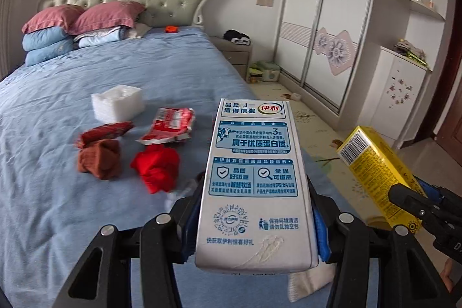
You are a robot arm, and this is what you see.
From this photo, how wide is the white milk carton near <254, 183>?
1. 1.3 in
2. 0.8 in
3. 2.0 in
3.

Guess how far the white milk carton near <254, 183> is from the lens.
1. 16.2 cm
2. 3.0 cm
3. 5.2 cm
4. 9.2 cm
4.

